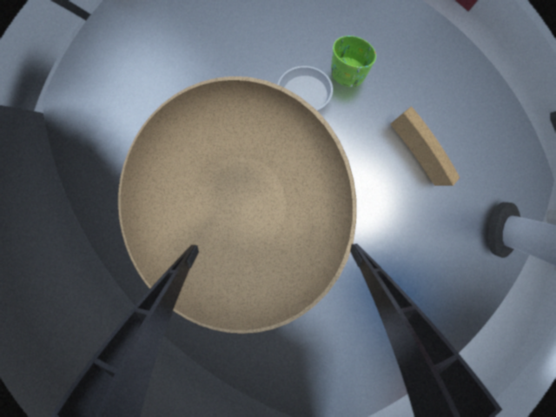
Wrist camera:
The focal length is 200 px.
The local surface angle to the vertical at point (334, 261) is 7 deg.
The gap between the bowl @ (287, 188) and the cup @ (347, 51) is 7.8 cm.
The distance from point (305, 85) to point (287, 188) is 12.8 cm.
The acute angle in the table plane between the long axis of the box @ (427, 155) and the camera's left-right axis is 49 deg.
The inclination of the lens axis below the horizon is 80 deg.
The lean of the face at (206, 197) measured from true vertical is 90 deg.
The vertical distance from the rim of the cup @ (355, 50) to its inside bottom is 4.3 cm.
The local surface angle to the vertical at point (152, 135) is 9 deg.
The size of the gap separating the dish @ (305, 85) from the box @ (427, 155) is 7.7 cm.
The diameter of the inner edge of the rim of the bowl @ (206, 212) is 23.0 cm.
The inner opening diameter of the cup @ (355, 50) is 4.5 cm.
